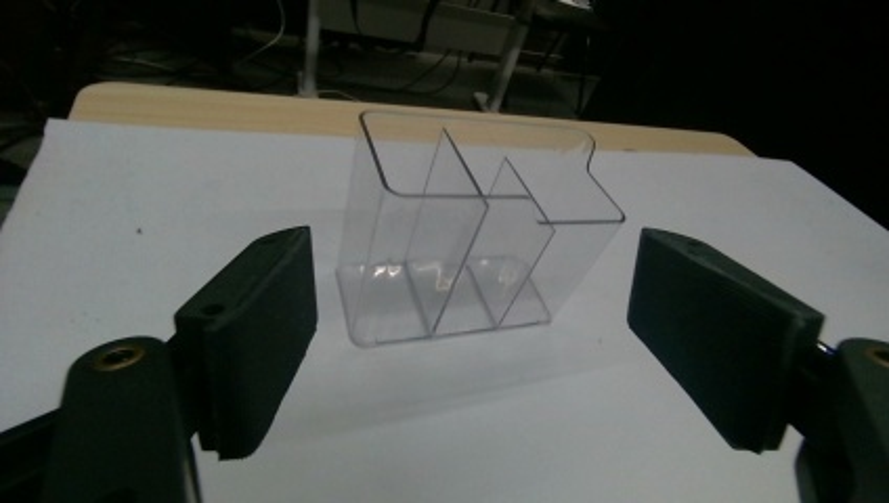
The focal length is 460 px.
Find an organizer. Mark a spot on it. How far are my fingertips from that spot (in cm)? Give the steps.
Where the fingertips would meet: at (483, 281), depth ≈ 11.4 cm
Organizer: at (485, 219), depth ≈ 19.5 cm
Forward = object depth - fingertip depth = 19.5 - 11.4 = 8.1 cm
Right of the fingertips ≈ 0.8 cm
Down from the fingertips ≈ -2.1 cm
Distance = √(forward² + right² + down²) = √(8.1² + 0.8² + (-2.1)²) = 8.4 cm
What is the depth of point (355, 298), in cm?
22.9
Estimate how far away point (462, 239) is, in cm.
20.0
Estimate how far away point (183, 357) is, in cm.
6.9
